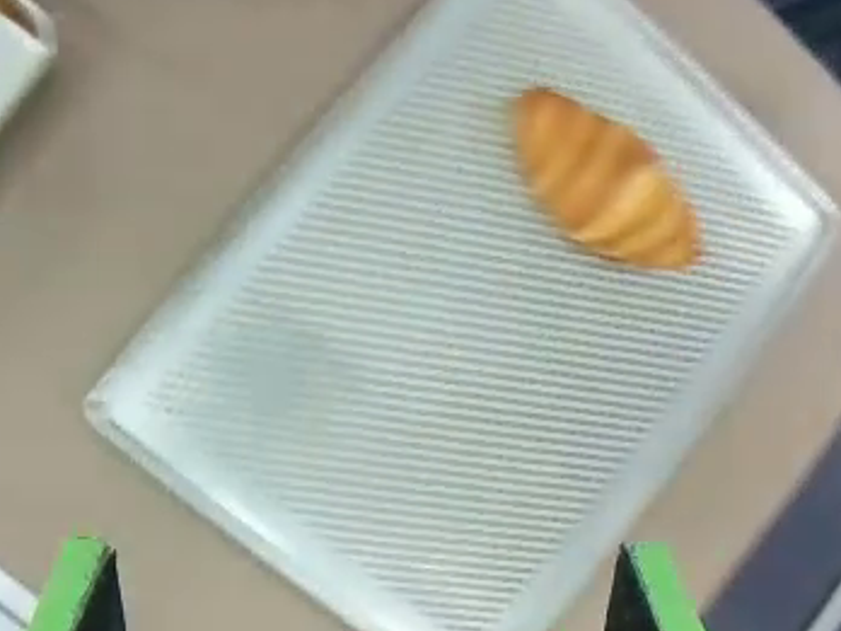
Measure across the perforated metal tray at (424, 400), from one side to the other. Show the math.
Actual size ≈ 31.0 cm
Edges: (295, 155), (671, 478)
Size in the image = √((671 - 295)² + (478 - 155)²) = 496 px
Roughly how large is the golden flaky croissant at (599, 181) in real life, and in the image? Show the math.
Actual size ≈ 14.3 cm
Edges: (517, 99), (684, 266)
Size in the image = √((684 - 517)² + (266 - 99)²) = 236 px
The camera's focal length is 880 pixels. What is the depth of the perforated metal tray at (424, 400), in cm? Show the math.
Distance = focal length · actual size / size in the image = 880 · 31.0 / 496 = 55.0 cm
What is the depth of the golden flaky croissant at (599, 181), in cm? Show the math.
Distance = focal length · actual size / size in the image = 880 · 14.3 / 236 = 53.3 cm
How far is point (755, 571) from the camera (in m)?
1.495
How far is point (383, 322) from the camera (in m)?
0.519
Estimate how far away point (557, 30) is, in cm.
52.7
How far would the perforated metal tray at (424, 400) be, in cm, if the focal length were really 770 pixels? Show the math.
Distance = focal length · actual size / size in the image = 770 · 31.0 / 496 = 48.1 cm
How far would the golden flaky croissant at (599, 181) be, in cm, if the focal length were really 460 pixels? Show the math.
Distance = focal length · actual size / size in the image = 460 · 14.3 / 236 = 27.9 cm
